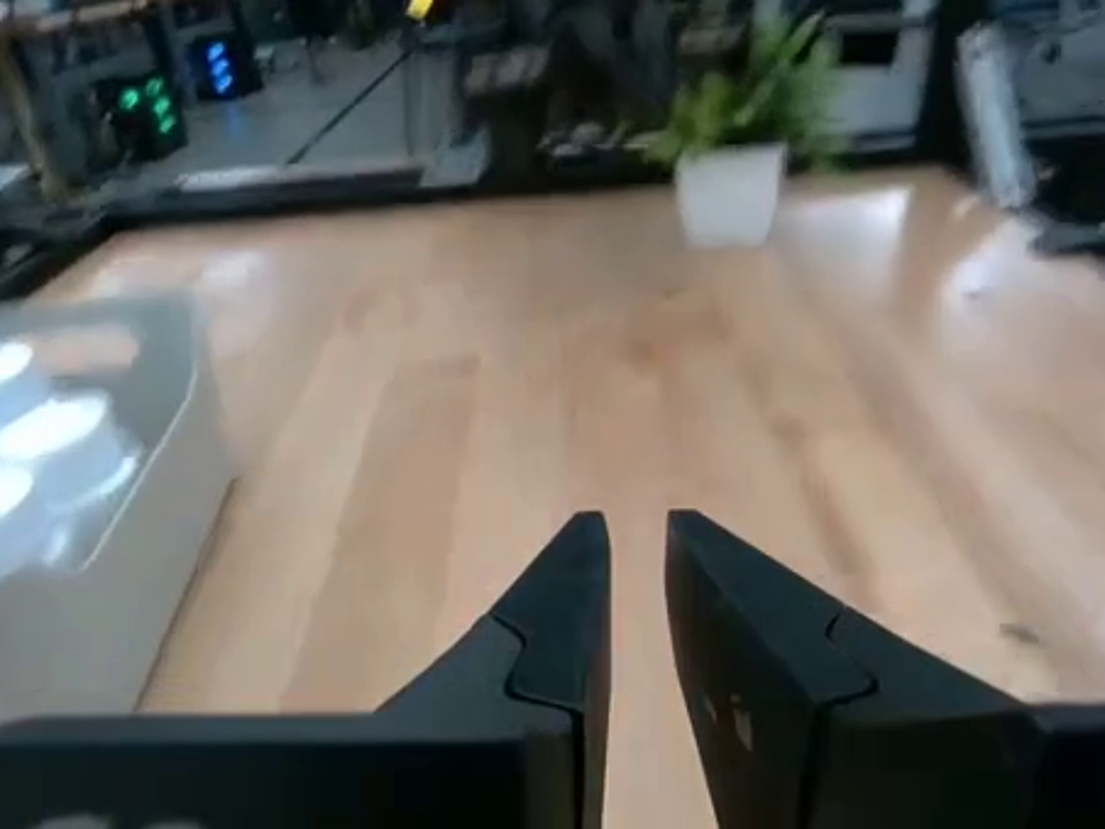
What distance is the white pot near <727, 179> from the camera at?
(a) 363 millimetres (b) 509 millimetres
(b) 509 millimetres
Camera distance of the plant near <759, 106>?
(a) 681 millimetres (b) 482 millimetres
(b) 482 millimetres
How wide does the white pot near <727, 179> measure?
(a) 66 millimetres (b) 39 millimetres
(a) 66 millimetres
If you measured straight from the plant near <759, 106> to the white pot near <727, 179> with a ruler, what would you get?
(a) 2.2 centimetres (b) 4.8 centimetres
(b) 4.8 centimetres
